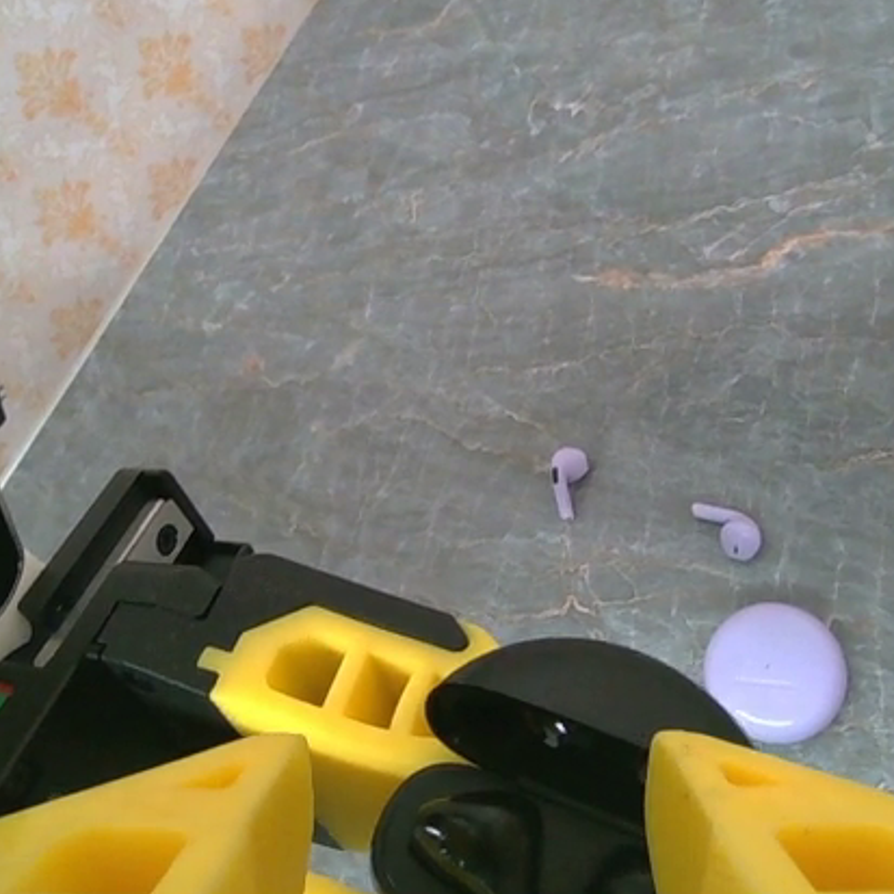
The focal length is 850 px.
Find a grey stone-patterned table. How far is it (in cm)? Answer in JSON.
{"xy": [858, 200], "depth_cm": 37.3}
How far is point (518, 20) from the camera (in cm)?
53.5
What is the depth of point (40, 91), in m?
0.618
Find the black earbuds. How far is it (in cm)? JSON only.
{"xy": [464, 856], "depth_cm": 10.6}
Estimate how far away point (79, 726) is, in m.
0.126
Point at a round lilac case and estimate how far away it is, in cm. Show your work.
Position in the image: (773, 669)
Opposite edges: (728, 618), (829, 724)
Span in the image = √((829 - 728)² + (724 - 618)²) = 146 px
Actual span ≈ 4.9 cm
Distance from the camera = focal length × actual span / span in the image = 850 × 4.9 / 146 = 28.5 cm
